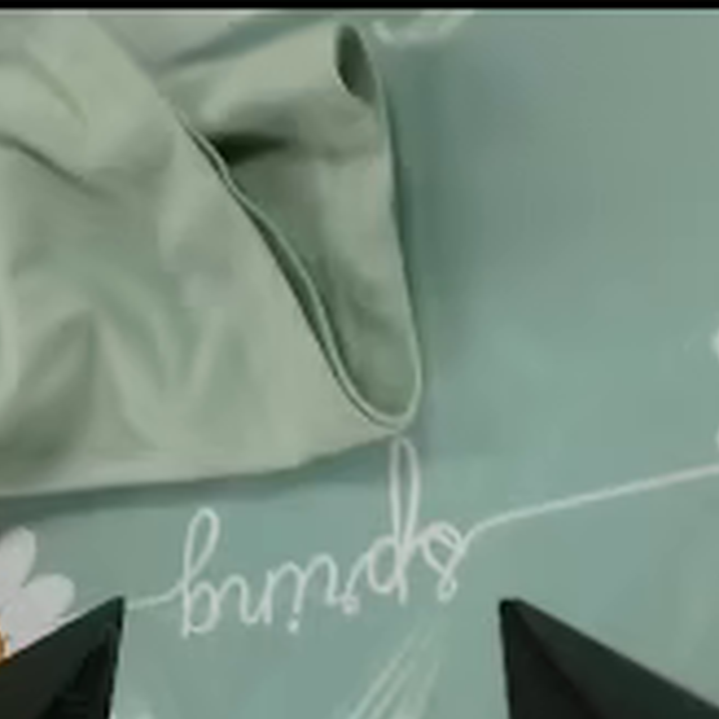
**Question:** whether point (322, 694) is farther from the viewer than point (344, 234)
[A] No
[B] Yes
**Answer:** B

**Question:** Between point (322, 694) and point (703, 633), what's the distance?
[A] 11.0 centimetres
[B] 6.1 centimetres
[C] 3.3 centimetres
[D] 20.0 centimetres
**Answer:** A

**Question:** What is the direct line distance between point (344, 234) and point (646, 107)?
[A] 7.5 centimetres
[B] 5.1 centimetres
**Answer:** A

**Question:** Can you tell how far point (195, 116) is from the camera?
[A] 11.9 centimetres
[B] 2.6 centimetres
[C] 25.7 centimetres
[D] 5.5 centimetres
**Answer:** C

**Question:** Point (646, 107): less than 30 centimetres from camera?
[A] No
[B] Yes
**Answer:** B

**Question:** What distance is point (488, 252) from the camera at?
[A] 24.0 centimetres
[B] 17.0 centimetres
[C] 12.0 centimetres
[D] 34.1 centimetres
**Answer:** A

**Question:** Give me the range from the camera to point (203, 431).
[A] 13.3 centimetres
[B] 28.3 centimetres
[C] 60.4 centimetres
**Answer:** B

